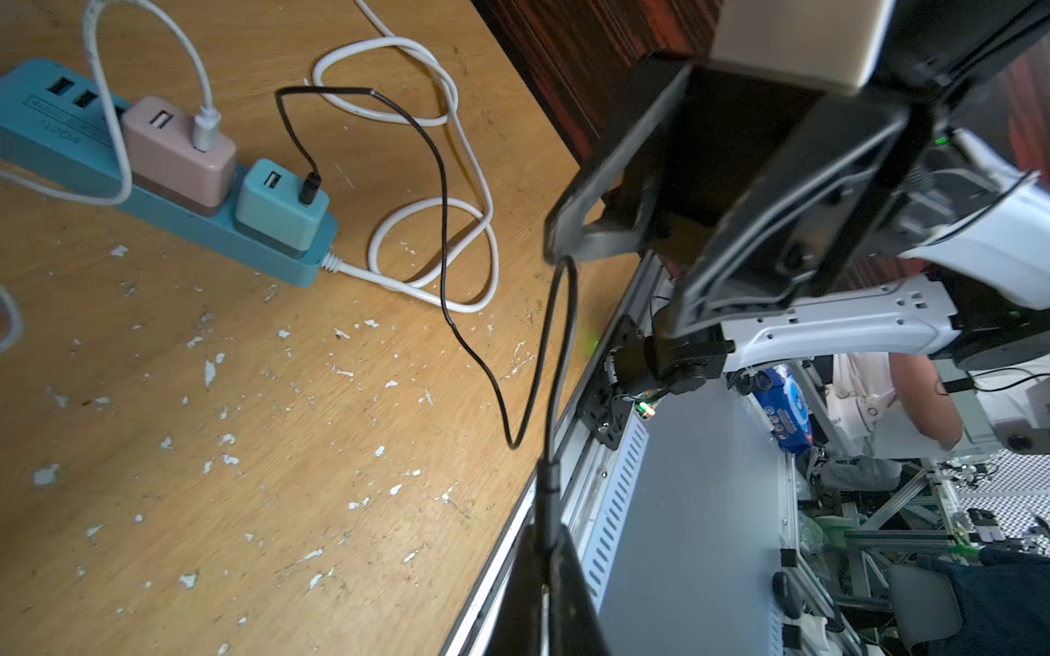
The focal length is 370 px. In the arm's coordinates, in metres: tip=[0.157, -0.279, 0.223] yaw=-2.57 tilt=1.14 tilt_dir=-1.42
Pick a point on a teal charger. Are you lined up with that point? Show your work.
Teal charger: at (275, 220)
Spot straight below the gripper: (319, 548)
Offset right in the image ≈ -0.083 m
Offset up in the image ≈ 0.161 m
Image right, in the arm's axes = (cos(yaw), sin(yaw)) = (cos(-2.57), sin(-2.57)) = (-0.841, -0.541)
Image up, in the arm's axes = (-sin(yaw), cos(yaw)) = (0.541, -0.841)
Move = offset right × image right + offset up × image up = -0.083 × (-0.841, -0.541) + 0.161 × (0.541, -0.841) = (0.157, -0.090) m
New position = tip + move = (0.157, -0.279) + (0.157, -0.090) = (0.314, -0.369) m
Distance to move = √(0.157² + (-0.090)²) = 0.181 m
Lined up (within 0.02 m)? 0.181 ≥ 0.02, so no
